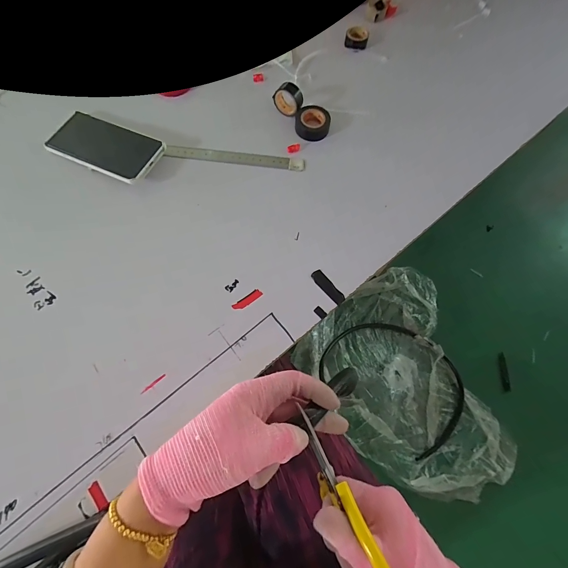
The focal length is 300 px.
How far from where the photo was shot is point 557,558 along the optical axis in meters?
1.31

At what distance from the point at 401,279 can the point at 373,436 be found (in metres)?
0.53

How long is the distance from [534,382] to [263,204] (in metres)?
1.50

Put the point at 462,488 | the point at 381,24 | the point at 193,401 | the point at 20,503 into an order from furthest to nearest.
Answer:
1. the point at 462,488
2. the point at 381,24
3. the point at 193,401
4. the point at 20,503

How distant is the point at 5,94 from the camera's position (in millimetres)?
474

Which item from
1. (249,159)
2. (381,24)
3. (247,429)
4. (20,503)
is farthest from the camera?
(381,24)

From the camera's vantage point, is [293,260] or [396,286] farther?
[396,286]

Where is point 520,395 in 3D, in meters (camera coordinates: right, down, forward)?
(1.057, 0.500, 1.352)

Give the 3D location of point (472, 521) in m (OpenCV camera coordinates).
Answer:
(0.953, 1.201, 1.526)

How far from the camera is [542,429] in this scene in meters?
1.32

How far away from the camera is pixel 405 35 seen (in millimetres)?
544

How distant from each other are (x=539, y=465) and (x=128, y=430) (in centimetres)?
179.9

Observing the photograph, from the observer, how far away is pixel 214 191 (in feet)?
1.39

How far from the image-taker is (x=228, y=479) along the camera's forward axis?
0.20 m

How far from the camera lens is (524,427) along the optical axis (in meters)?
1.38

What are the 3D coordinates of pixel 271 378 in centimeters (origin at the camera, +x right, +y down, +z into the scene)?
(-1.0, 7.8, 24.9)

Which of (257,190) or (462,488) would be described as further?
(462,488)

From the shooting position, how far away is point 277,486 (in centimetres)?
36.2

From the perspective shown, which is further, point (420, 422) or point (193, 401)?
point (420, 422)

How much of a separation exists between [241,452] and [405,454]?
91.5cm

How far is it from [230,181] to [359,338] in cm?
78.4

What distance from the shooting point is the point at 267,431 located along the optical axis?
21.5 cm

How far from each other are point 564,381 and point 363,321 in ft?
2.97
